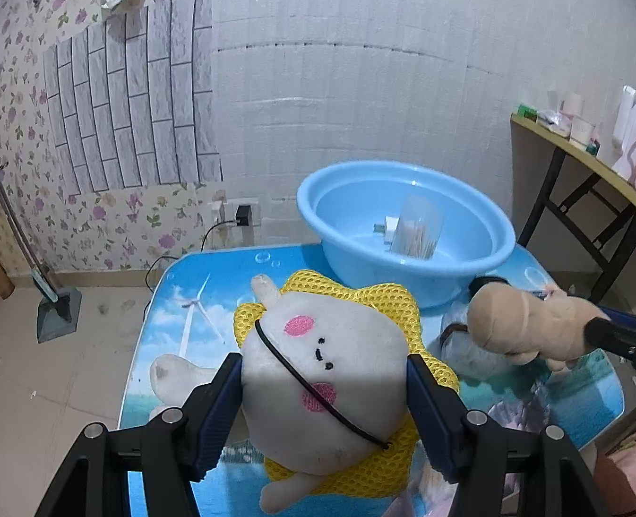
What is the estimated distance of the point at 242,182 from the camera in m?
0.843

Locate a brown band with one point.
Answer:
(454, 327)

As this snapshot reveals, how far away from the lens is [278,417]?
90 millimetres

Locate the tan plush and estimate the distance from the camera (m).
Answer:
(524,326), 0.157 m

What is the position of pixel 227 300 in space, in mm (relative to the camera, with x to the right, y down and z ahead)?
(-103, 46, 316)

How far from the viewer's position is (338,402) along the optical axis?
0.091m

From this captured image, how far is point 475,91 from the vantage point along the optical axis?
657 millimetres

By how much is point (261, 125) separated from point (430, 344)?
0.709 meters

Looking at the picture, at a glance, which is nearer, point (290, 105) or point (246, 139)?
point (290, 105)

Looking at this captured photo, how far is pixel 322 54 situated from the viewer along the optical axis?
24.24 inches

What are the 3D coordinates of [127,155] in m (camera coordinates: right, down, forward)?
(-0.603, -0.342, 0.739)

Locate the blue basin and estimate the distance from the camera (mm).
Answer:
(410, 236), 301 mm

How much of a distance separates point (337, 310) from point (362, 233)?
0.304m

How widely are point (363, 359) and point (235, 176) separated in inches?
32.60

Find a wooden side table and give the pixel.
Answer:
(604, 175)

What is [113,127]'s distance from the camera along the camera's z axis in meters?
0.670

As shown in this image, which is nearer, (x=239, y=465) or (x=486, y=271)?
(x=239, y=465)

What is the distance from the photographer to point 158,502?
37 mm

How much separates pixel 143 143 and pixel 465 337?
0.935 meters

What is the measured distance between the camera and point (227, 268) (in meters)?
0.360

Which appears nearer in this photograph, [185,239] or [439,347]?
[439,347]

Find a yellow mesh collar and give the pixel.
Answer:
(400, 305)
